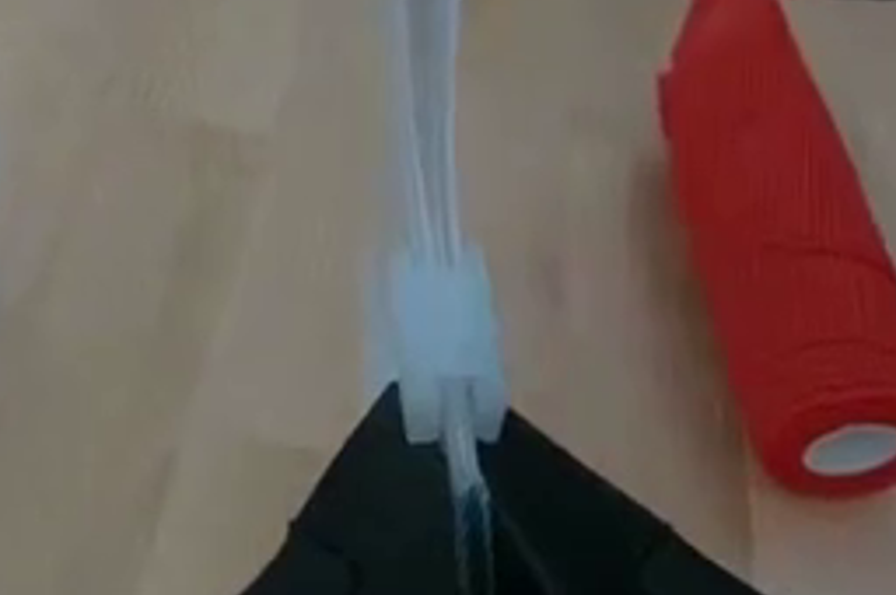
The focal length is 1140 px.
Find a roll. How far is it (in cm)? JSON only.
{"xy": [803, 239], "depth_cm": 24.9}
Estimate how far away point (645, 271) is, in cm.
29.7
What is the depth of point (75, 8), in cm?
36.1
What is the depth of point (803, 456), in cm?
23.9
